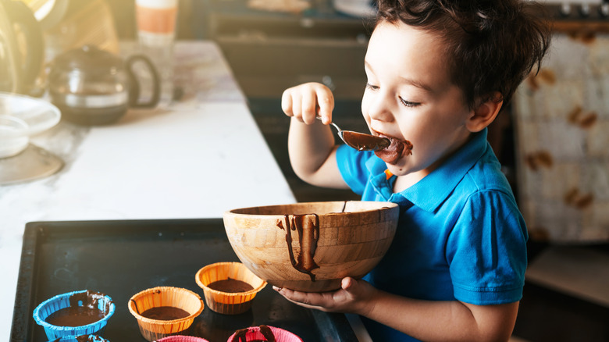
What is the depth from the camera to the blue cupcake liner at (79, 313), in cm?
71.3
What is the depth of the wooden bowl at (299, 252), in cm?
74.0
